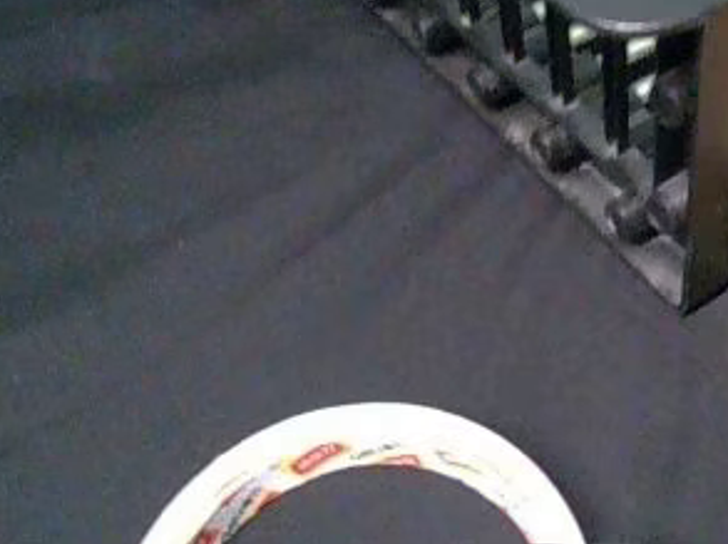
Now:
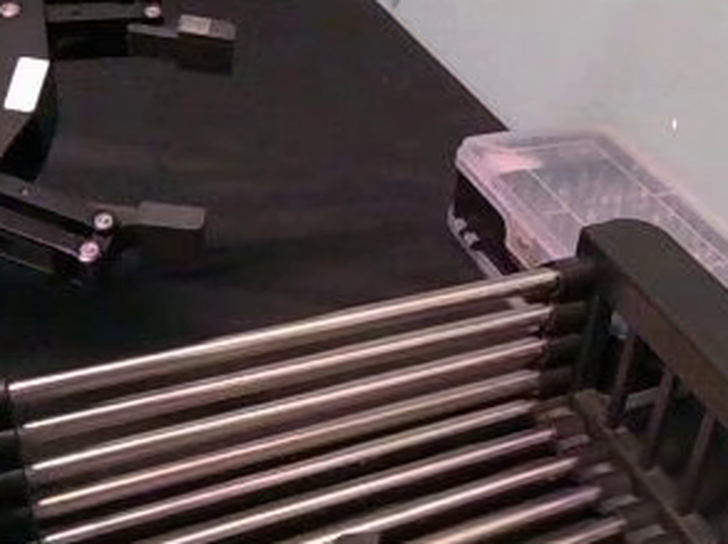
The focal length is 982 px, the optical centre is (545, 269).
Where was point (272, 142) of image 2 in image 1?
out of view
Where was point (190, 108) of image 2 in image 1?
out of view
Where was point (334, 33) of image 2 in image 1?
out of view
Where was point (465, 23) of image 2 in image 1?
out of view
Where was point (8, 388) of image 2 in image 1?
out of view
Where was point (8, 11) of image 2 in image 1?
out of view
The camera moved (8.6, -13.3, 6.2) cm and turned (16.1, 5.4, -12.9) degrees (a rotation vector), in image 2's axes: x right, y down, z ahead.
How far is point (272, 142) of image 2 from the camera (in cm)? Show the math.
Match in image 1: out of view, so can't triangulate
Depth ≈ 56.0 cm
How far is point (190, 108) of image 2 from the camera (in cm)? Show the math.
Match in image 1: out of view, so can't triangulate
Depth ≈ 58.5 cm
